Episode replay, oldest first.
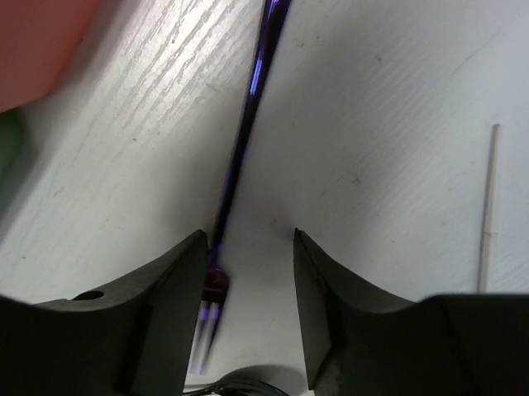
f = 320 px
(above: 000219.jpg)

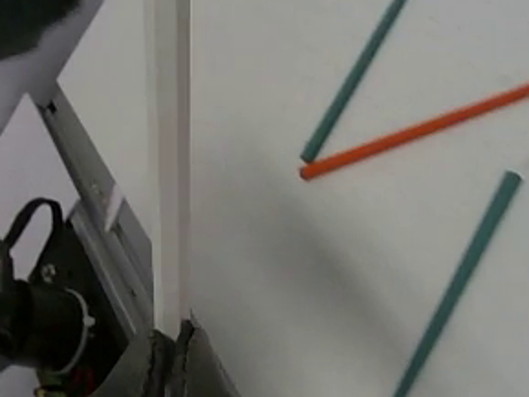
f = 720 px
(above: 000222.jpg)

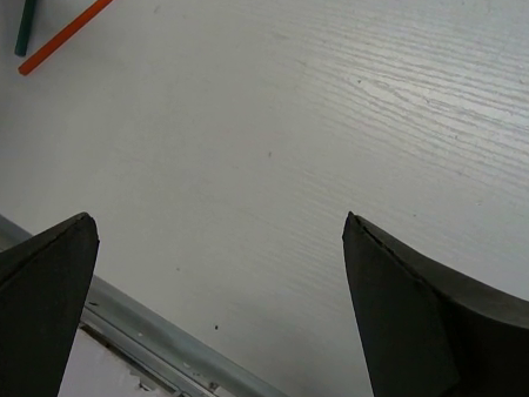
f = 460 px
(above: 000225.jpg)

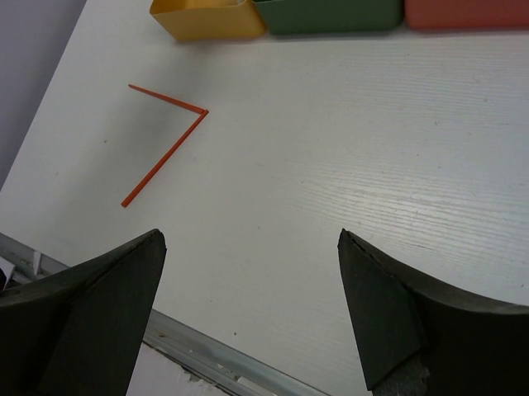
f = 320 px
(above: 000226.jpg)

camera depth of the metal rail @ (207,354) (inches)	14
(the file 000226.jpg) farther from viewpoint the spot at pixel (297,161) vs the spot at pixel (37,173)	spot at pixel (37,173)
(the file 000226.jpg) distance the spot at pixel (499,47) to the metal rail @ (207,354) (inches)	18
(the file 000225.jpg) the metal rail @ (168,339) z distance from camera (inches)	13
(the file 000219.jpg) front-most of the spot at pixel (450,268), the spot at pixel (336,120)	spot at pixel (336,120)
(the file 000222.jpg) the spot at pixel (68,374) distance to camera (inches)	20
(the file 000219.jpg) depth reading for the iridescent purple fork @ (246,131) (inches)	5
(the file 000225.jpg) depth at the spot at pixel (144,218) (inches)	13
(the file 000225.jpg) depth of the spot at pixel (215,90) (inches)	12
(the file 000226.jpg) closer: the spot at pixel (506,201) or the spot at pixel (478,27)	spot at pixel (506,201)
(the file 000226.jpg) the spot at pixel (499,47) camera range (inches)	13
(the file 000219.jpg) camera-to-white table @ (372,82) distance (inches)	5
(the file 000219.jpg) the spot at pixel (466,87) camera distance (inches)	5
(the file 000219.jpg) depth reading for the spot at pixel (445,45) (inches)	4
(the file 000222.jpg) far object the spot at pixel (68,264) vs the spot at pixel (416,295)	spot at pixel (68,264)
